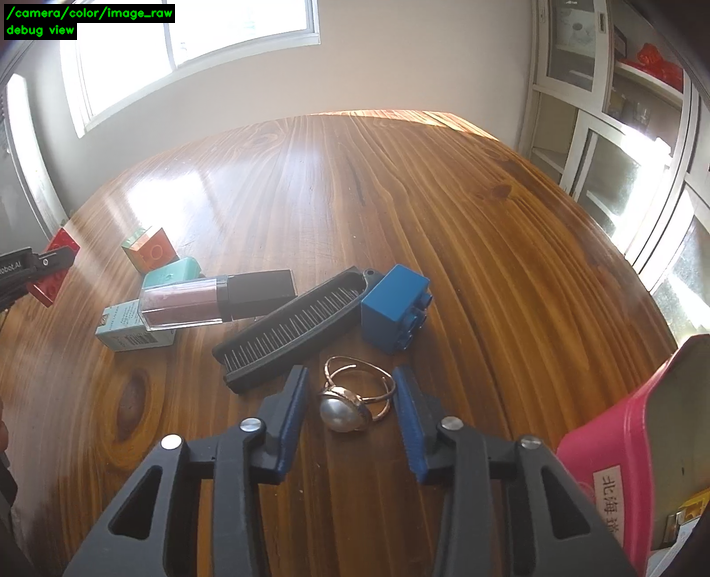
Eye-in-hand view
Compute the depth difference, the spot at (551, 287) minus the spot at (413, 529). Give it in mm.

~79 millimetres

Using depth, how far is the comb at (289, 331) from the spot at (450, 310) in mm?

~93 millimetres

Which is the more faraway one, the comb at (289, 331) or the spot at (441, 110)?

the spot at (441, 110)

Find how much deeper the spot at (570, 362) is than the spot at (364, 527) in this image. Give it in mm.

~38 millimetres

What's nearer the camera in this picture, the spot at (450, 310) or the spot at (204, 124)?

the spot at (450, 310)

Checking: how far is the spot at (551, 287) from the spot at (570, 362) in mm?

~62 millimetres

